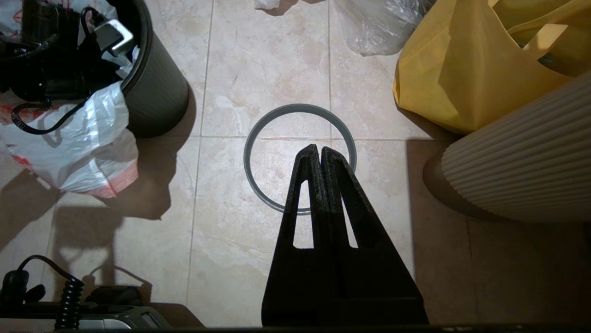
> So how far is the surface at (515, 304) from the surface at (214, 13)? (Unit: millimetres) Leave out the unit.
964
> What is the distance between the camera and the surface at (359, 167)? (Unit: millimetres) Leave out the unit.
672
> What's the z-distance of the surface at (195, 107) from the camera? (Unit: millimetres) Leave out the unit.
696
> Compare the depth of the surface at (524, 225) and the surface at (70, 120); which is closer to the camera?
surface at (70, 120)
> Depth reading at the surface at (256, 288)? (Unit: millimetres) Leave out the unit.
613
> Need depth of the surface at (515, 304) from the camera. (Unit: millimetres) Leave out the unit.
620
> Let me know the depth of the surface at (214, 13). (Unit: millimetres) Leave out the unit.
745
